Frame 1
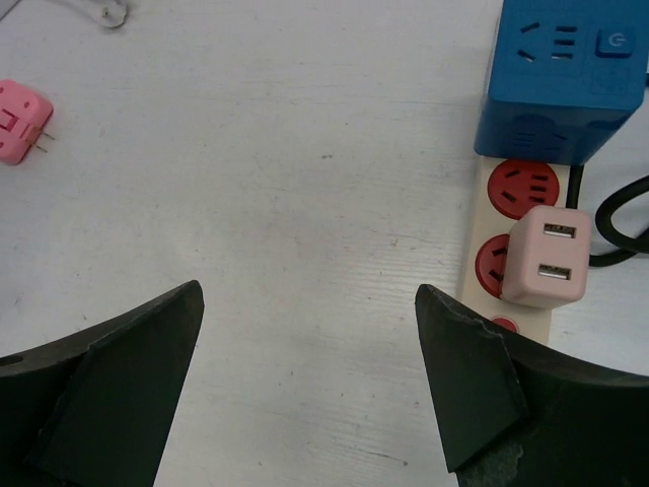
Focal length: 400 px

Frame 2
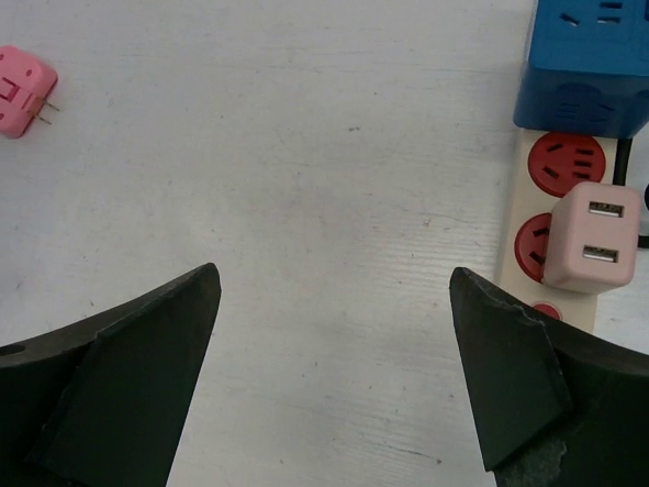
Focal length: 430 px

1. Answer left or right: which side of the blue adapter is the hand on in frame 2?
left
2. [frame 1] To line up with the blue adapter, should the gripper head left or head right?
right
